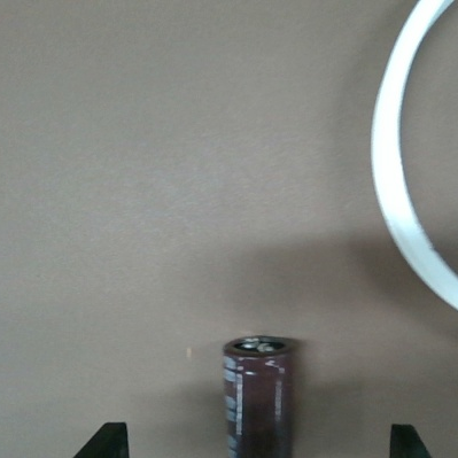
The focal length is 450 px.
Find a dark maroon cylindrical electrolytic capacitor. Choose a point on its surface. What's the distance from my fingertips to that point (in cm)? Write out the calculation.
Where the fingertips would meet: pixel (259, 448), depth ≈ 16.4 cm
Dark maroon cylindrical electrolytic capacitor: pixel (258, 419), depth ≈ 17.9 cm
Ahead = object depth - fingertip depth = 17.9 - 16.4 = 1.5 cm
Right of the fingertips ≈ -0.1 cm
Down from the fingertips ≈ -0.6 cm
Distance = sqrt(ahead^2 + right^2 + down^2) = sqrt(1.5^2 + (-0.1)^2 + (-0.6)^2) = 1.6 cm
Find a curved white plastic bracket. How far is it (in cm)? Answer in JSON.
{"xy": [408, 234], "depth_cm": 16.5}
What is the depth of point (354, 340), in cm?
19.6
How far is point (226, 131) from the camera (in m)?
0.190
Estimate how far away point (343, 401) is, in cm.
20.0
